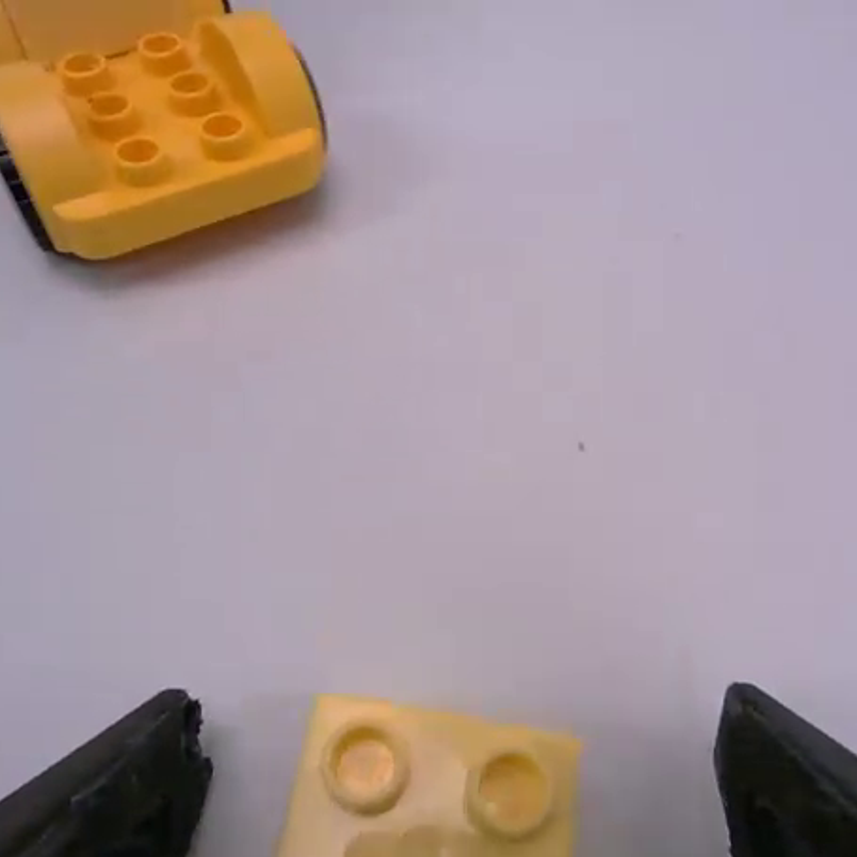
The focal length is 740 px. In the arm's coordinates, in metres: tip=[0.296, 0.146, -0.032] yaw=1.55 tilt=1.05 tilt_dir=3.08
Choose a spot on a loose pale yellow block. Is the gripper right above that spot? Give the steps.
Loose pale yellow block: pixel (437, 801)
Where the gripper would land: (459, 731)
Offset right in the image: about -0.003 m
Offset up in the image: about -0.010 m
Image right, in the arm's axes = (cos(yaw), sin(yaw)) = (cos(1.55), sin(1.55)) = (0.021, 1.000)
Image up, in the arm's axes = (-sin(yaw), cos(yaw)) = (-1.000, 0.021)
Move = offset right * image right + offset up * image up = -0.003 * (0.021, 1.000) + (-0.010) * (-1.000, 0.021) = (0.010, -0.003) m
New position = tip + move = (0.296, 0.146) + (0.010, -0.003) = (0.306, 0.143) m
Length of the move = sqrt(0.010^2 + (-0.003)^2) = 0.010 m
Lined up (within 0.02 m)? 0.010 < 0.02, so yes
